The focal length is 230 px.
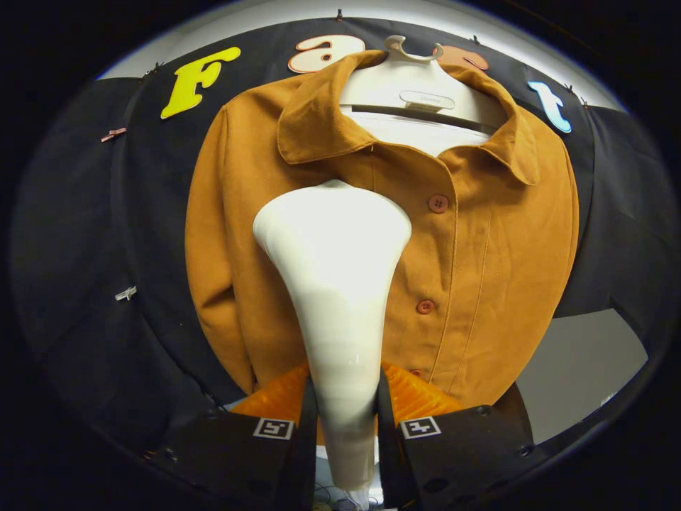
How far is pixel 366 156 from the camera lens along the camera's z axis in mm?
150

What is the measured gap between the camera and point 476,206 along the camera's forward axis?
15.4 centimetres

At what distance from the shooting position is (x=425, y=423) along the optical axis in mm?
58

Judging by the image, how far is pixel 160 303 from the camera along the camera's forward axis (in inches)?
27.07

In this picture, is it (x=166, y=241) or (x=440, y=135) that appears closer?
(x=440, y=135)

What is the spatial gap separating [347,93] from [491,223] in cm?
17.1

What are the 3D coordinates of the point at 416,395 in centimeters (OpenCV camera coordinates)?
(3.6, 7.7, 8.9)

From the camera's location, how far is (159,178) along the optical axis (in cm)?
52.9

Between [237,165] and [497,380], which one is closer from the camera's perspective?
[237,165]

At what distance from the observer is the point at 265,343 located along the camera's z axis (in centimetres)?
19.4

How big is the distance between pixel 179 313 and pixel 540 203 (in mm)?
1023

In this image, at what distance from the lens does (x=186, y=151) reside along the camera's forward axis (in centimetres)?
50.8

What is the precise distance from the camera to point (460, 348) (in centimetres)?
18.5

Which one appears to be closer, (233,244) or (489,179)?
(489,179)

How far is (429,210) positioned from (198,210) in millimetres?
196

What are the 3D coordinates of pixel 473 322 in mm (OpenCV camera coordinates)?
(120, 69, 178)

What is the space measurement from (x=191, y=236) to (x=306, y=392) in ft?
0.59

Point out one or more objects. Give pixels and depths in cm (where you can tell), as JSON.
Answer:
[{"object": "garment steamer", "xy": [334, 284]}, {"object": "white hanger", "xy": [418, 92]}, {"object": "shirt", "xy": [499, 255], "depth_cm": 16.3}]
